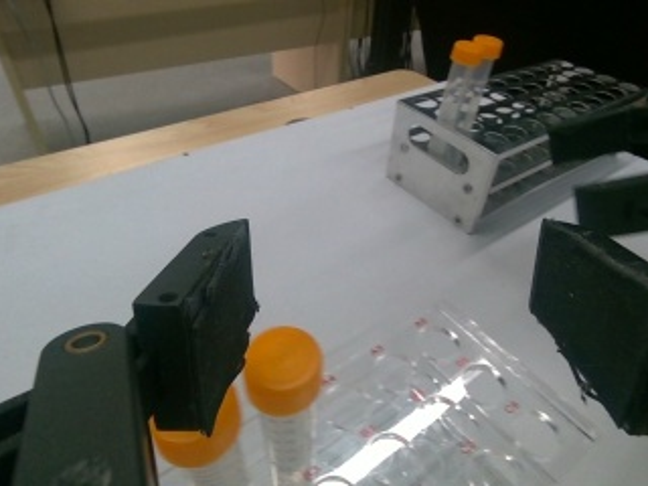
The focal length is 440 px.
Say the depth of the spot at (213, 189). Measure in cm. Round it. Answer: 38
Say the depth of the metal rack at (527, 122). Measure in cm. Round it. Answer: 34
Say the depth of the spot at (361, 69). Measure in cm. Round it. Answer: 178
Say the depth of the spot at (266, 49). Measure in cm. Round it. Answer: 164
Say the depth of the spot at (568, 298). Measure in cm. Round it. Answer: 9
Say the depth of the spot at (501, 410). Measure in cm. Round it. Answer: 16
